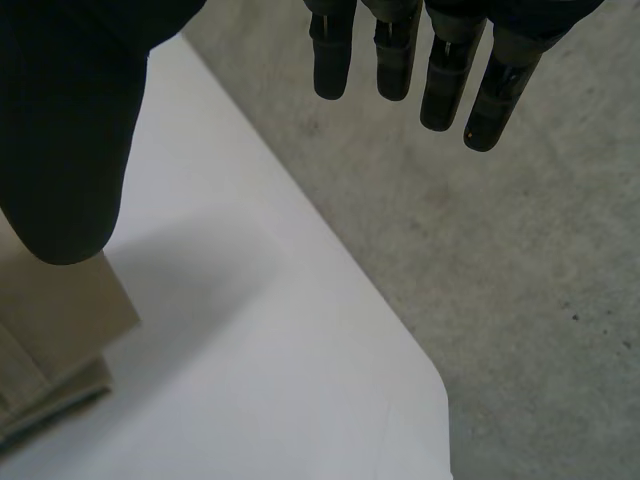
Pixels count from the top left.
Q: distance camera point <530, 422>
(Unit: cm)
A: Maybe 60.6 centimeters.
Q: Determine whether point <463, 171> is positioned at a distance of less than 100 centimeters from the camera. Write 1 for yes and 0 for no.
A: 1
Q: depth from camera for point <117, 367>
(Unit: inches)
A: The depth is 8.8 inches.
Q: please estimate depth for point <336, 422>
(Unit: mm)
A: Approximately 347 millimeters.
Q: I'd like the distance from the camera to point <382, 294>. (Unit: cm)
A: It's roughly 61.4 centimeters from the lens.
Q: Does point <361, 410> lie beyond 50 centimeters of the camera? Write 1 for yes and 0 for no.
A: 0
